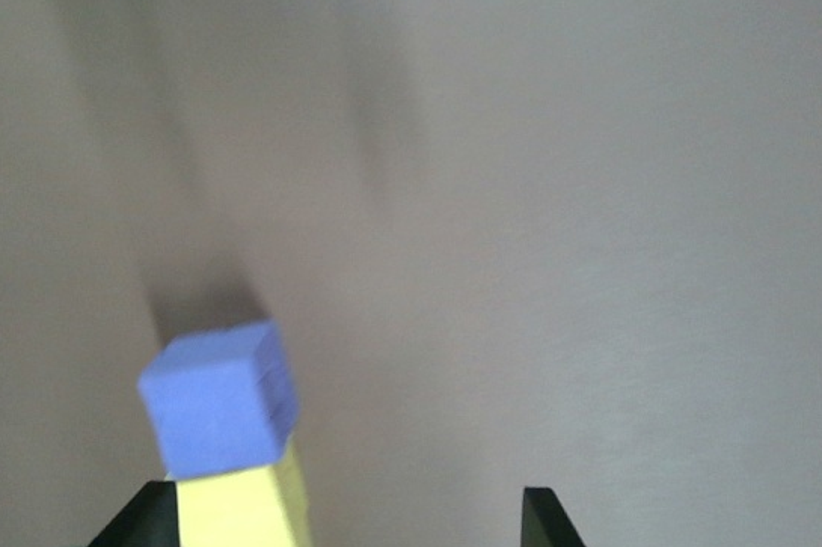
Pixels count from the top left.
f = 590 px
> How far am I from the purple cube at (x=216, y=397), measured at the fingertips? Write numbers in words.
Fifteen centimetres
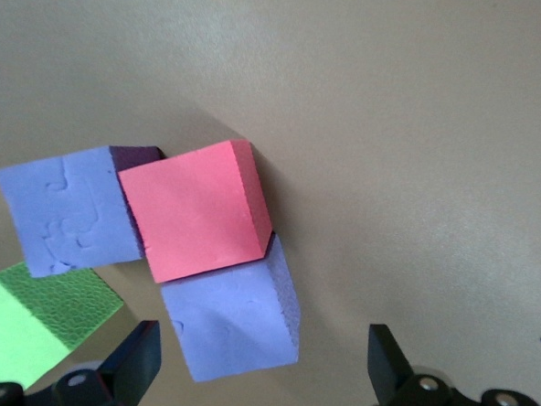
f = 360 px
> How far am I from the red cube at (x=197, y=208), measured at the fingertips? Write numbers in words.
Seven centimetres
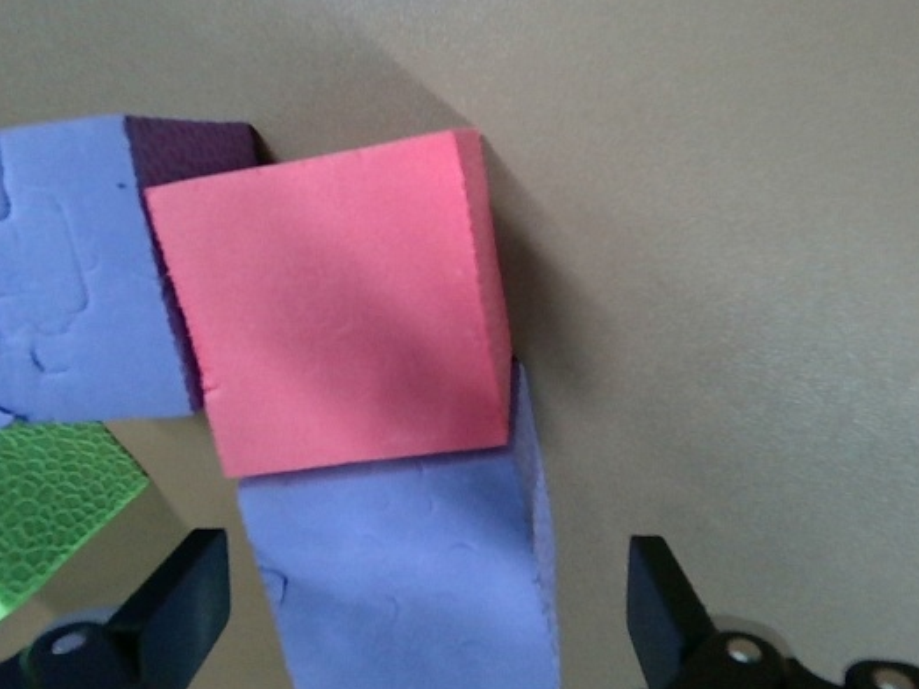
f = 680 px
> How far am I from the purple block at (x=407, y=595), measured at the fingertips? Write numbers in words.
Two centimetres
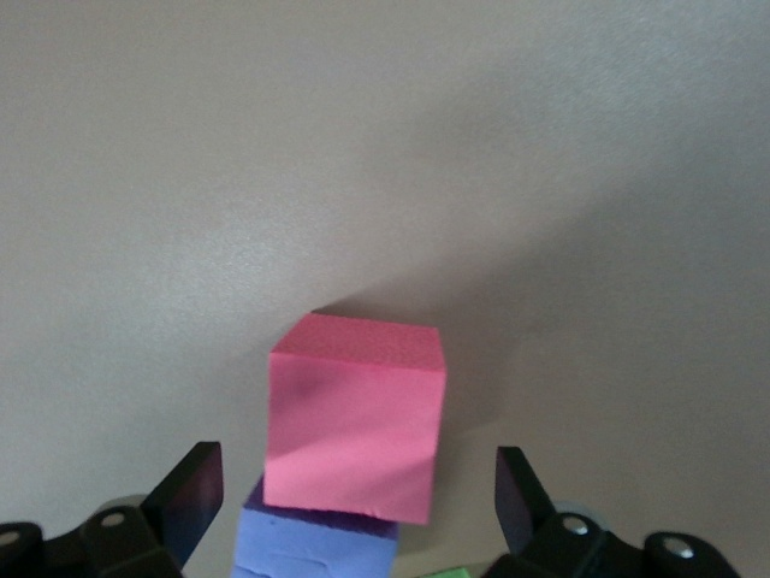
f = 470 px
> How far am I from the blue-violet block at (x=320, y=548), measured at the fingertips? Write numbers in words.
Four centimetres
